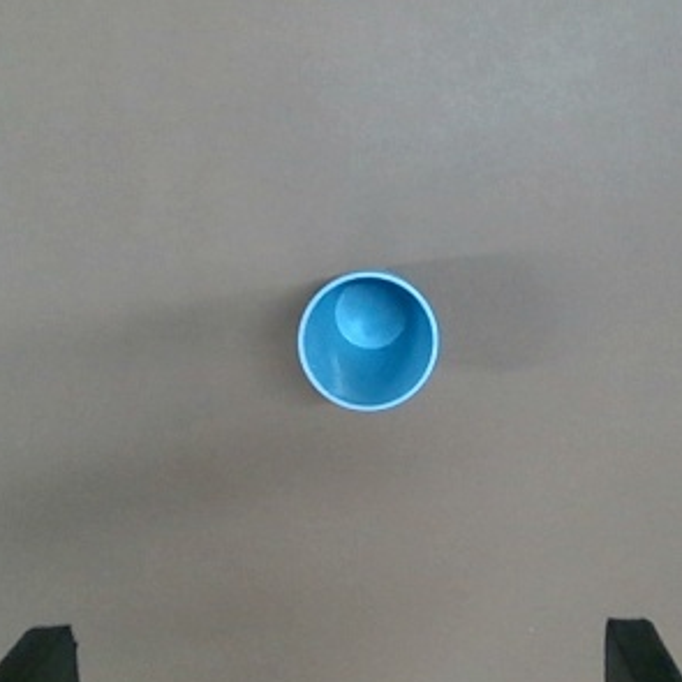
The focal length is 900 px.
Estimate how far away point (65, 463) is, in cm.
60.9
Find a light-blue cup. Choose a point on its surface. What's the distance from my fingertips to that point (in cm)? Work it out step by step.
Where the fingertips would meet: pixel (342, 636), depth ≈ 16.4 cm
Light-blue cup: pixel (366, 331), depth ≈ 59.9 cm
Ahead = object depth - fingertip depth = 59.9 - 16.4 = 43.5 cm
Right of the fingertips ≈ -1.2 cm
Down from the fingertips ≈ -4.6 cm
Straight-line distance = sqrt(ahead^2 + right^2 + down^2) = sqrt(43.5^2 + (-1.2)^2 + (-4.6)^2) = 43.8 cm
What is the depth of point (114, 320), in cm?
59.5
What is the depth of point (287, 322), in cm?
59.9
